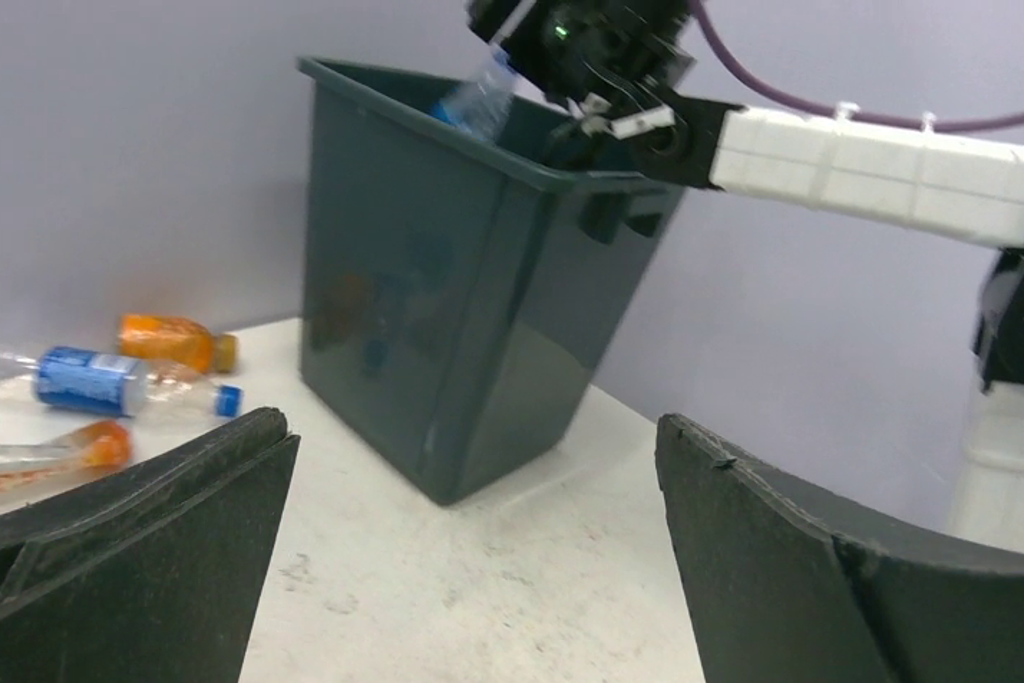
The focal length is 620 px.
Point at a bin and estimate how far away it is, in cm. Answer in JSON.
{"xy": [479, 250], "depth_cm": 46.8}
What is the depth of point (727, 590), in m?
0.10
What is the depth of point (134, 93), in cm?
55.2
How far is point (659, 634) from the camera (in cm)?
54.2
